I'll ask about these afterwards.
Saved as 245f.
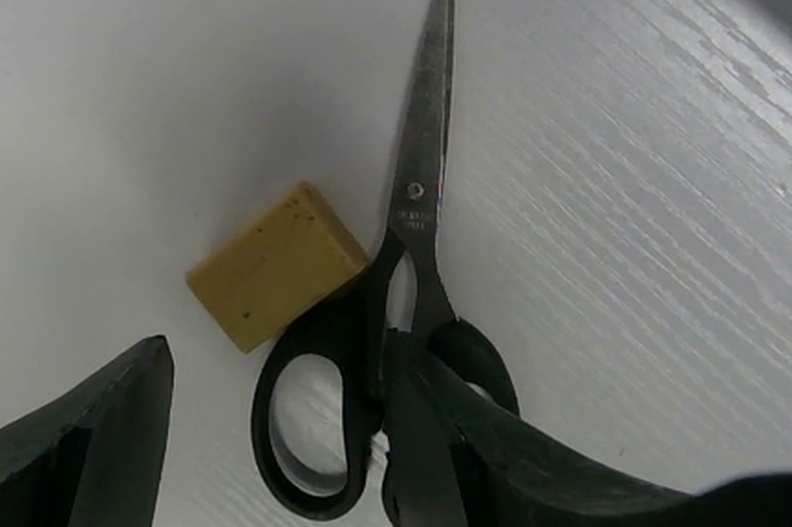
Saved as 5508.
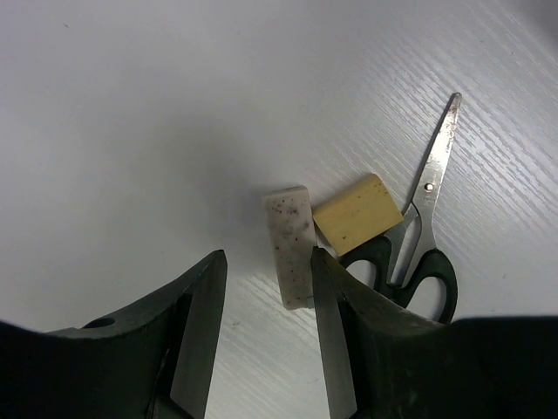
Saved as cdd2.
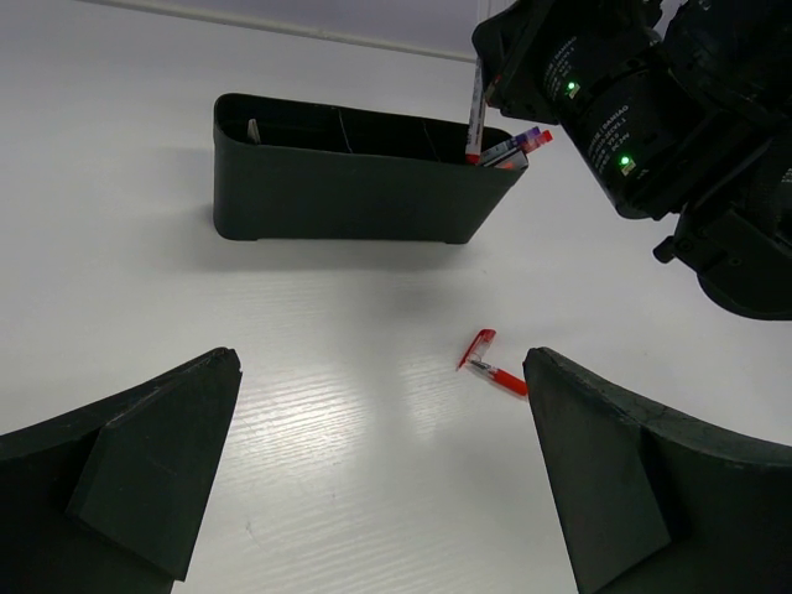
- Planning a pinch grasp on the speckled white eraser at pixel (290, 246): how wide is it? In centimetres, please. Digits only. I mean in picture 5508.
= 1.9
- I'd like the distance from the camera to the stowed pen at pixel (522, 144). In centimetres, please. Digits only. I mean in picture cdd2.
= 39.6
